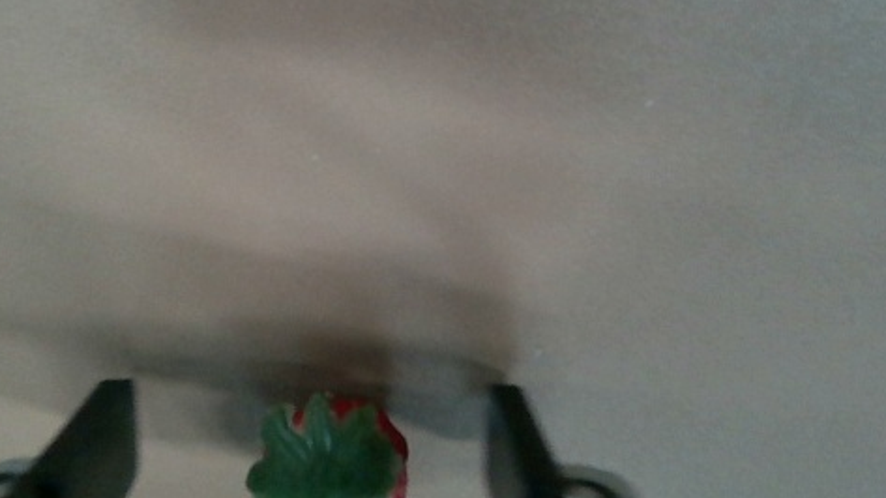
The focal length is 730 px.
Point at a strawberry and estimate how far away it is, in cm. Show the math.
Position in the image: (328, 478)
Edge pixels: (252, 470), (404, 495)
Span in pixels = √((404 - 252)² + (495 - 470)²) = 154 px
Actual span ≈ 3.0 cm
Distance = focal length × actual span / span in pixels = 730 × 3.0 / 154 = 14.2 cm
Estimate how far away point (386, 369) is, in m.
0.151
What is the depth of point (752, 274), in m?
0.137
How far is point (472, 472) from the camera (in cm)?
16.2
